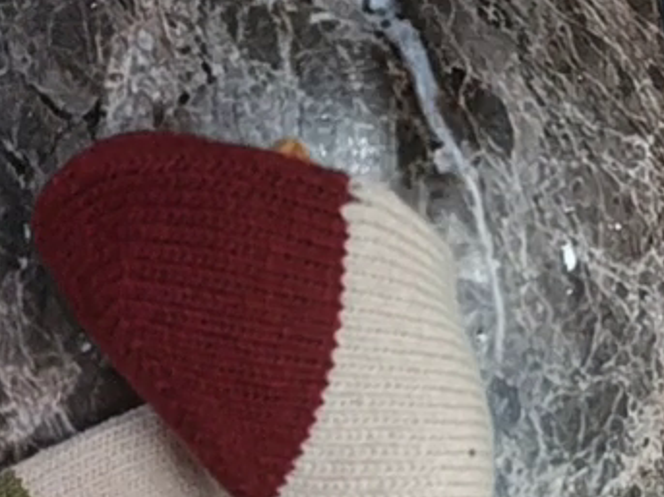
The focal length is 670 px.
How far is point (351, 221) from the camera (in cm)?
7.5
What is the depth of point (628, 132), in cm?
14.1
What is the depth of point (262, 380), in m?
0.071
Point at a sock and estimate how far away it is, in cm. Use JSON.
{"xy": [262, 289], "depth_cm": 7.1}
